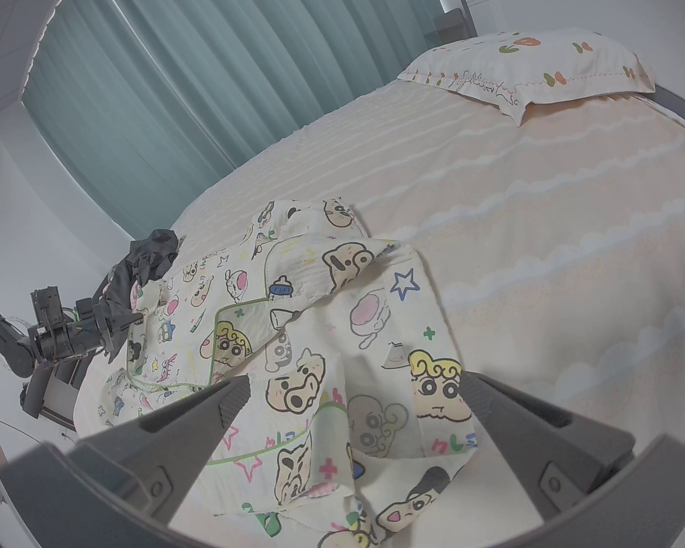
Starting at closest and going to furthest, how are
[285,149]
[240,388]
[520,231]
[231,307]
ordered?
[240,388], [520,231], [231,307], [285,149]

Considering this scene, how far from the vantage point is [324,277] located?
0.178m

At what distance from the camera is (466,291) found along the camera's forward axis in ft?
0.463

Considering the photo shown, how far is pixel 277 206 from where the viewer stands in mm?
304

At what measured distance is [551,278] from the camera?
0.368 ft

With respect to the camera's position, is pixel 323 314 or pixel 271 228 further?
pixel 271 228

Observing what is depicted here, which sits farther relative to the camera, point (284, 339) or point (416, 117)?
point (416, 117)

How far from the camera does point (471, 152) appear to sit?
8.88 inches

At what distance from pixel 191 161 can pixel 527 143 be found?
192.4 cm

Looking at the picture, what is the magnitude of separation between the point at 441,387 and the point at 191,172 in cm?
199.2

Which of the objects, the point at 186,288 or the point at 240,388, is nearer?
the point at 240,388

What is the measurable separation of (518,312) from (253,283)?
25.8cm

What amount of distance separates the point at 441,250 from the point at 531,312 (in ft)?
0.270

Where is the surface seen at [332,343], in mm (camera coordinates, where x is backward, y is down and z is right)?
(-165, 52, -8)

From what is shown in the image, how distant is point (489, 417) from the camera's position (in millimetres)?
64

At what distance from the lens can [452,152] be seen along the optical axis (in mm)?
244

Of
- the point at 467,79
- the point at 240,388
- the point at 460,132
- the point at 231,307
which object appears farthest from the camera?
the point at 467,79

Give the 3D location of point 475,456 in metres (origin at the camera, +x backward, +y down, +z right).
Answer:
(-0.083, 0.093, 0.067)

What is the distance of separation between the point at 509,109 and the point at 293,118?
1.349 m

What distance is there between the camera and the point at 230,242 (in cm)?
41.1

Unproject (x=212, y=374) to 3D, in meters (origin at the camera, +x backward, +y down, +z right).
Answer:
(-0.186, 0.096, -0.124)

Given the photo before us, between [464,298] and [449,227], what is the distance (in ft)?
0.230

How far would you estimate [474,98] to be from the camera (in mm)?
316
